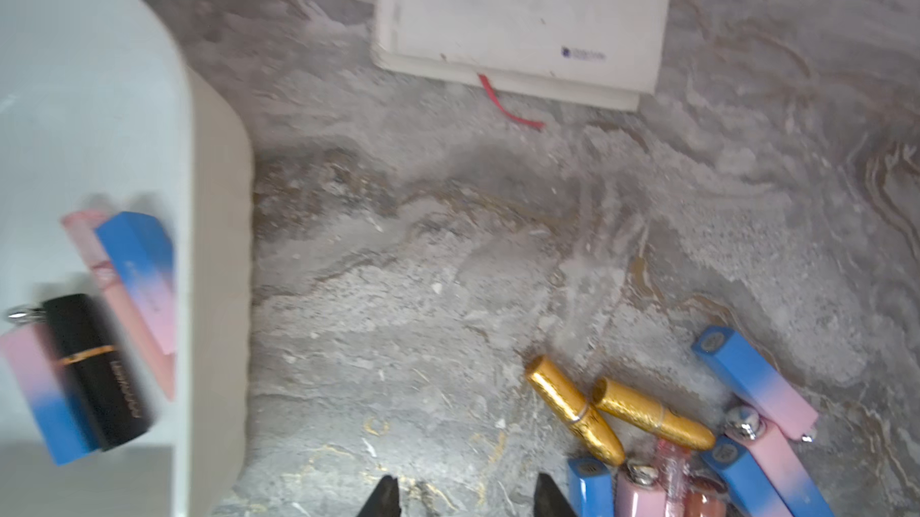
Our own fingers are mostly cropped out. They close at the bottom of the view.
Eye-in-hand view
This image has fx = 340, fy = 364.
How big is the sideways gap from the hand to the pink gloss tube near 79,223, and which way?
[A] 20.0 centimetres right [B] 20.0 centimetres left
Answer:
B
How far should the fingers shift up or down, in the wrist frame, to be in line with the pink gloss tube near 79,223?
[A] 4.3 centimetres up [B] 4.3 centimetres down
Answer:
A
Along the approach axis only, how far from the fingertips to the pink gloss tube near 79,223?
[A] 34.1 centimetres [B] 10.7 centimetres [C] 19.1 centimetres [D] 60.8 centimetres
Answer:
B
